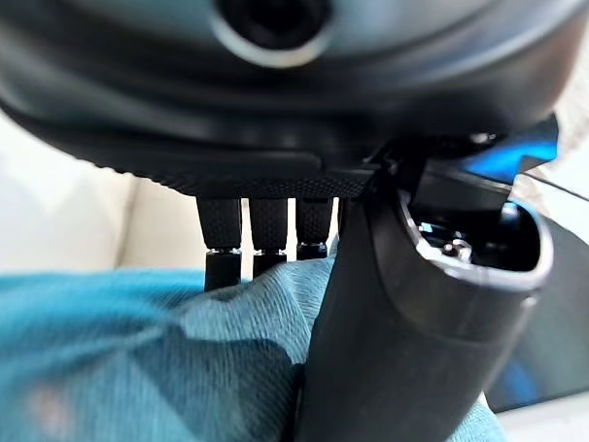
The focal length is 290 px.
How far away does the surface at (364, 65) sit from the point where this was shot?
The surface at (364, 65) appears at a camera distance of 4.5 cm.
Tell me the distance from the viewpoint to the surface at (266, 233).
Measured from the camera, the surface at (266, 233) is 12.9 cm away.
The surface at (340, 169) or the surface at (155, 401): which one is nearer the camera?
Between the surface at (340, 169) and the surface at (155, 401), the one closer to the camera is the surface at (340, 169).
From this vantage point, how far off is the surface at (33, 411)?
From the viewpoint of this photo, the surface at (33, 411) is 9.0 cm away.
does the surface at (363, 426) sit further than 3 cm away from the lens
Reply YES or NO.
YES.
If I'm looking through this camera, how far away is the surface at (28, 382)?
From where the picture was taken, the surface at (28, 382) is about 9.7 cm away.
